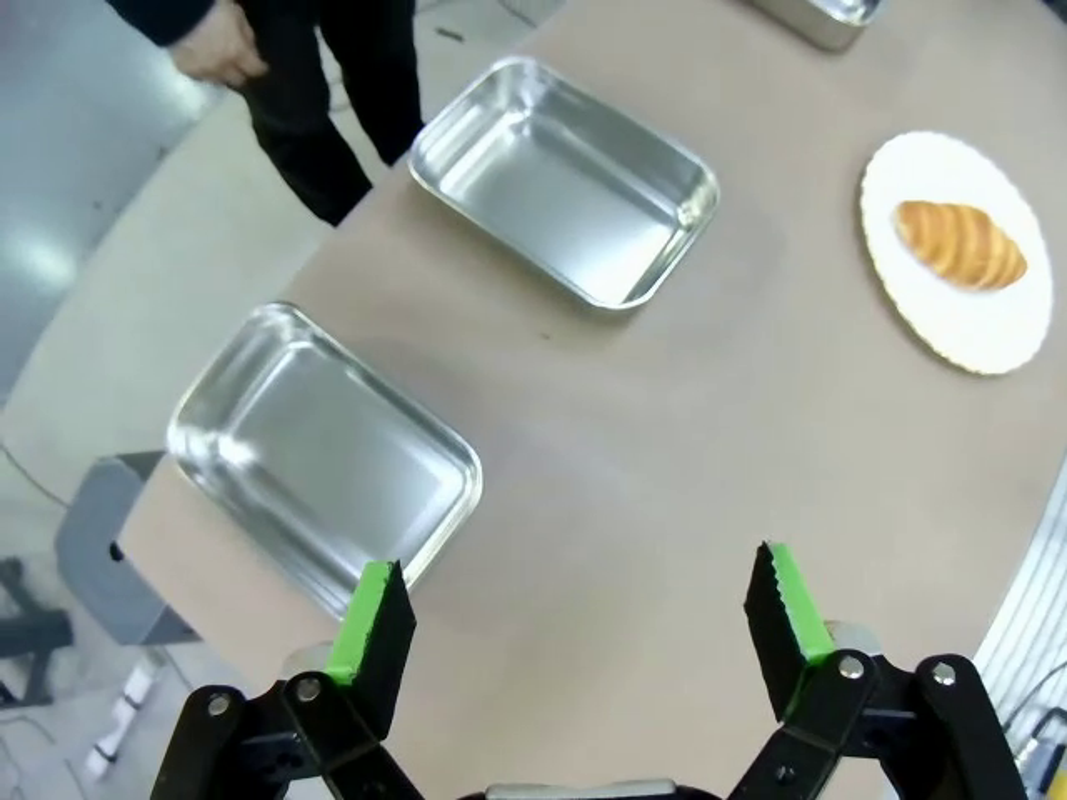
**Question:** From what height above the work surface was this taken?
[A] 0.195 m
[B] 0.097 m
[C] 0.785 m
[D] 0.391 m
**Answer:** D

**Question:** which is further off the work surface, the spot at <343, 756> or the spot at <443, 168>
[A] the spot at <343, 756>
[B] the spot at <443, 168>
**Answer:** A

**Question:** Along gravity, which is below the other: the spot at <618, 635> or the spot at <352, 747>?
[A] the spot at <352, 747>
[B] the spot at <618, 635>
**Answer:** B

